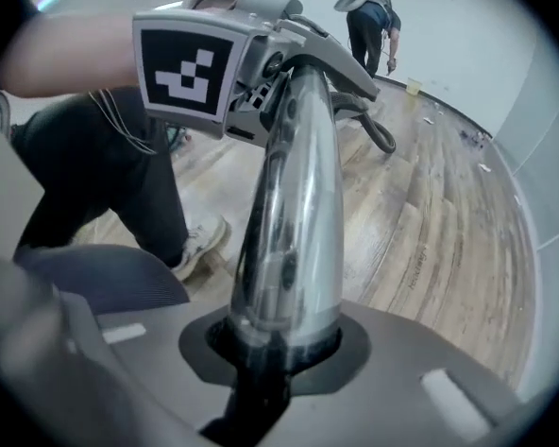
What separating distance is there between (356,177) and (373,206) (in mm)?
156

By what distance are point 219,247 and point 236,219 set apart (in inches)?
4.64

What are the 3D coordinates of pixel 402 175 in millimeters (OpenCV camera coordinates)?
(587, -226, 529)

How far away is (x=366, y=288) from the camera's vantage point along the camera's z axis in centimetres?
35.5

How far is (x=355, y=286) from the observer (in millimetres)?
363

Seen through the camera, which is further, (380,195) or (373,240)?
(380,195)

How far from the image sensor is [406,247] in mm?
387

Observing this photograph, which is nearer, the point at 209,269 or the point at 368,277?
the point at 368,277

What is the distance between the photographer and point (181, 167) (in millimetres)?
767

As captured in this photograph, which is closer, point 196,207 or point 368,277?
point 368,277

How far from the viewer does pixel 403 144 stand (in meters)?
0.641

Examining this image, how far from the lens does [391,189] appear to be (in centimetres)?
50.1

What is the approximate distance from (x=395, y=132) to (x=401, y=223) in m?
0.757

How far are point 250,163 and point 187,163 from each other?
46.9cm

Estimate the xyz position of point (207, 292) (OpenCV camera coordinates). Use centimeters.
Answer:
(-23.6, 22.7, 41.3)

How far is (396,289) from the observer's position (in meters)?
0.336

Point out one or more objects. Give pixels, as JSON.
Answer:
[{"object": "wand", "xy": [295, 192]}]

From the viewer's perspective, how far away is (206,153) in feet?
2.597
